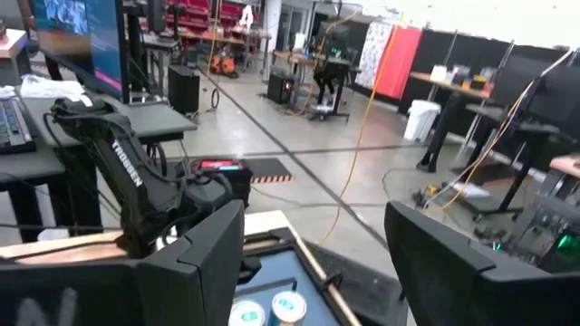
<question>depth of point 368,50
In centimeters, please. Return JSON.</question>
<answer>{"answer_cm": 550.3}</answer>
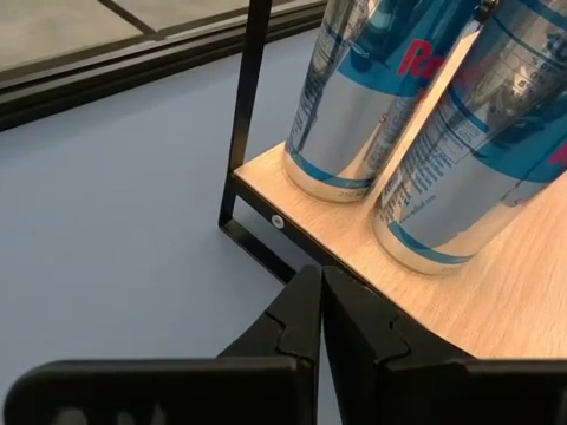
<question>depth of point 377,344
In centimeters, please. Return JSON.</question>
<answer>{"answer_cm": 6.3}</answer>
